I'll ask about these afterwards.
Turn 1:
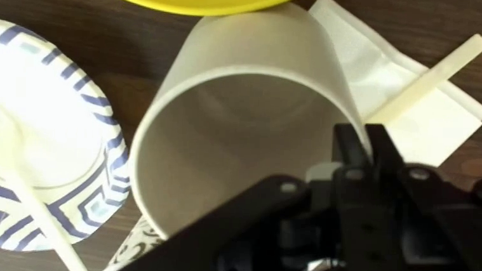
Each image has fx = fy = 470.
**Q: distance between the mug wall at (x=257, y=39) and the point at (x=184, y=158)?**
around 2.6 in

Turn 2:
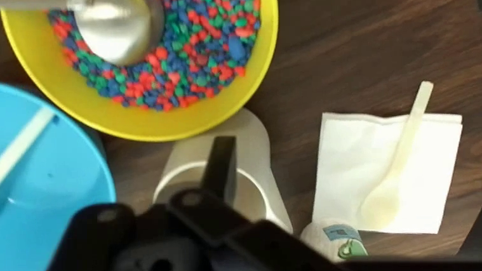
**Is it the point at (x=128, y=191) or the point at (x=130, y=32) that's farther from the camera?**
the point at (x=128, y=191)

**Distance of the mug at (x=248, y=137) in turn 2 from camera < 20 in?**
yes

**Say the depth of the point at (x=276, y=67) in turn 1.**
around 5.6 in

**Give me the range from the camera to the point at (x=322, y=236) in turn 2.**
around 16.4 in

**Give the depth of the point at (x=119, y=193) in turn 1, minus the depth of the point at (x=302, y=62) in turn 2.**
-3.6 in

